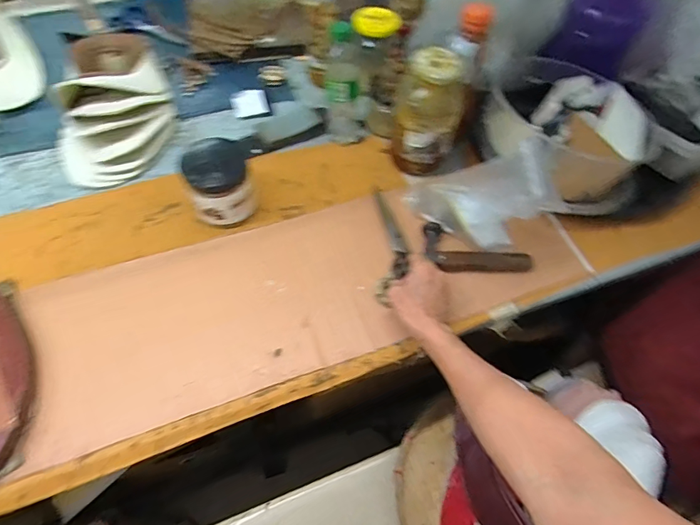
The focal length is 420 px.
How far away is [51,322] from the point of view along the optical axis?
1.704 feet

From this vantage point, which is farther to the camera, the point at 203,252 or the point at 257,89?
the point at 257,89

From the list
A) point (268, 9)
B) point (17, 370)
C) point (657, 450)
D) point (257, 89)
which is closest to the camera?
point (17, 370)

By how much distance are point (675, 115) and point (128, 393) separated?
87.5 cm

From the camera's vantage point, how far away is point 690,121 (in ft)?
2.162

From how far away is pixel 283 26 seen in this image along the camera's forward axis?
2.700 ft

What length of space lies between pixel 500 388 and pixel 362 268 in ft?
0.886

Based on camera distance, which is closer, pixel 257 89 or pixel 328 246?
pixel 328 246

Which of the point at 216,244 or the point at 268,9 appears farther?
the point at 268,9

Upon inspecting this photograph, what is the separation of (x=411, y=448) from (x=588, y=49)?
69.8cm

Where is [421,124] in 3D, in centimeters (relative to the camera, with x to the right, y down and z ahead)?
(10.2, -19.6, 59.9)

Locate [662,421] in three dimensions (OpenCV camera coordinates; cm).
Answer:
(45.7, 23.2, 61.6)

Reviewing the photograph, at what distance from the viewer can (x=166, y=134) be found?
0.706 metres

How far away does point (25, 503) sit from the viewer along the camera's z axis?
447mm

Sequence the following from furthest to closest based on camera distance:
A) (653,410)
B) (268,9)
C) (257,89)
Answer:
1. (268,9)
2. (257,89)
3. (653,410)

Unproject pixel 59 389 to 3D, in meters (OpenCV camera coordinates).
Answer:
(-0.337, 0.147, 0.490)

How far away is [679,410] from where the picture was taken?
23.46 inches

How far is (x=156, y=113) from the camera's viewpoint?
70.0 centimetres

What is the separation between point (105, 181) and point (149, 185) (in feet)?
0.265

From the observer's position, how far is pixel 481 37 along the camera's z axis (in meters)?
0.570

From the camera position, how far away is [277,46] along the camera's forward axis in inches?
31.76

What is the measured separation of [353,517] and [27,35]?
3.393 feet

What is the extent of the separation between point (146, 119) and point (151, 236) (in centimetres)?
21.8
